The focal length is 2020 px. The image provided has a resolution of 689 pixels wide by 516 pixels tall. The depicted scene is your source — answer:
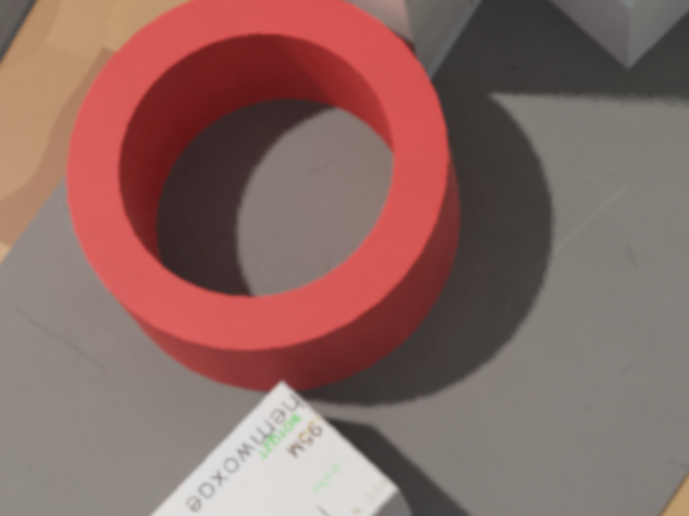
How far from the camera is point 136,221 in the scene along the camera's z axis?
569 millimetres

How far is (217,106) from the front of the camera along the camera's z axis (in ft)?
1.972

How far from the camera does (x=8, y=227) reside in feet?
1.995

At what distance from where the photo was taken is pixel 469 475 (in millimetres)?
567

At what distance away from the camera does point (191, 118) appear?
0.597 meters

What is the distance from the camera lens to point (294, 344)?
535mm
